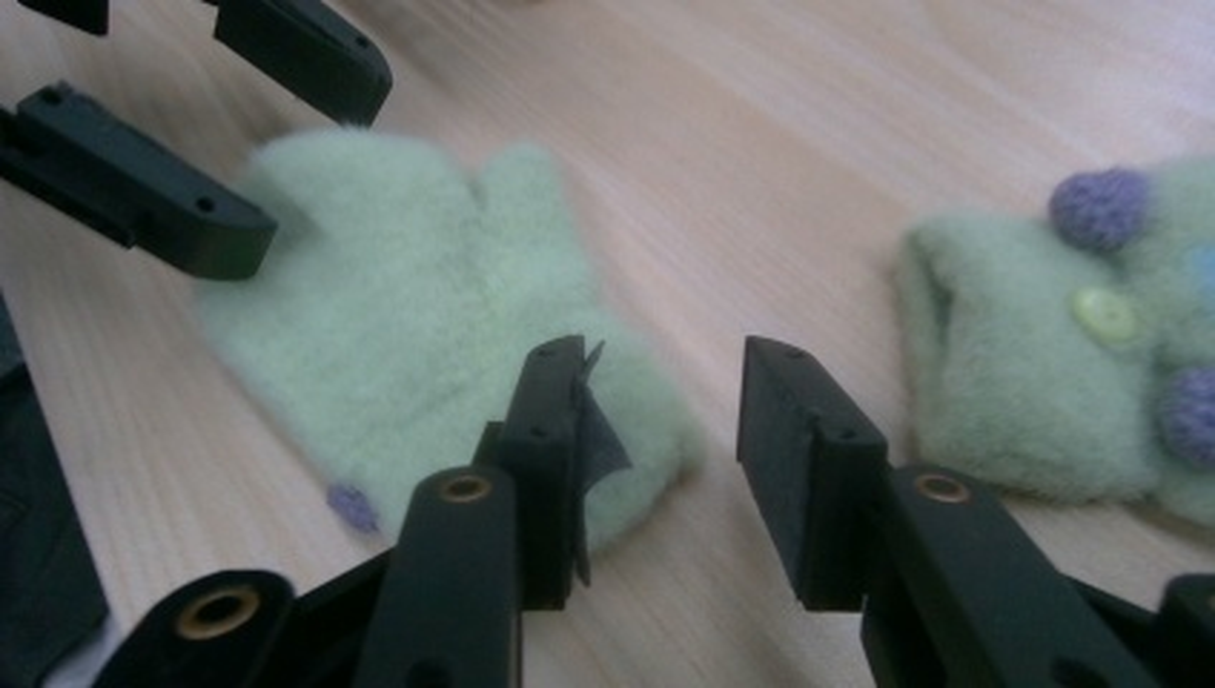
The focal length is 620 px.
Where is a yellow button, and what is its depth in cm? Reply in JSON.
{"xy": [1101, 308], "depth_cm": 11.1}
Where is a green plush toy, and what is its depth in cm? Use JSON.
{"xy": [1061, 305], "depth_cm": 11.1}
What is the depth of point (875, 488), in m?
0.07
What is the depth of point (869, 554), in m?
0.07
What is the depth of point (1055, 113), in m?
0.15
